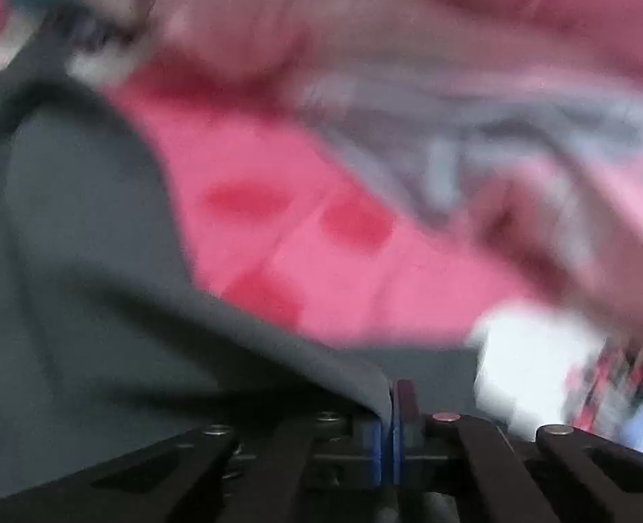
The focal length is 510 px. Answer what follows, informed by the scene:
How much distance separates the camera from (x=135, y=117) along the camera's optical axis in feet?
1.16

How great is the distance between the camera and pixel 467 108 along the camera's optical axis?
29.4 centimetres

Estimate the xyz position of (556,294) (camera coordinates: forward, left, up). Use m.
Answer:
(0.299, -0.145, -0.021)

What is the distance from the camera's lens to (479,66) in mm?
287

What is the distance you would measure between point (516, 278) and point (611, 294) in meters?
0.06

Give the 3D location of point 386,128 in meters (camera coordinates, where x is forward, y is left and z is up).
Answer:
(0.326, -0.041, 0.086)

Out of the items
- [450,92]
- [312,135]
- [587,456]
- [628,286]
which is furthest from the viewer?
[312,135]

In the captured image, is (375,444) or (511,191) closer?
(375,444)

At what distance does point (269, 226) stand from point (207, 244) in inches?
1.56

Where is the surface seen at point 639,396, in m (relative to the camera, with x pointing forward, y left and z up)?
(0.255, -0.185, -0.080)

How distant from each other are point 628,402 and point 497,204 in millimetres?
143

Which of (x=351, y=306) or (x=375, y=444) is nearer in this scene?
(x=375, y=444)

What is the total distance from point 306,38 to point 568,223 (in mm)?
207

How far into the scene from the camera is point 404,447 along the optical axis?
3.70 inches

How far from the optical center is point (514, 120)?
0.28 m

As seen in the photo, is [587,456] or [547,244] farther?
[547,244]

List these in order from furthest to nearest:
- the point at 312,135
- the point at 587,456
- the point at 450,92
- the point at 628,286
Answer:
the point at 312,135
the point at 450,92
the point at 628,286
the point at 587,456

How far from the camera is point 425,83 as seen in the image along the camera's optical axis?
1.003 ft

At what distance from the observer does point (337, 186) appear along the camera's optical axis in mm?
335

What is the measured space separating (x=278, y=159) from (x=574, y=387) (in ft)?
0.77

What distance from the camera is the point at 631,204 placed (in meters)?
0.24

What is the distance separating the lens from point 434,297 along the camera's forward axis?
287mm

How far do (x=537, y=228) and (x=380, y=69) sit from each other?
143mm
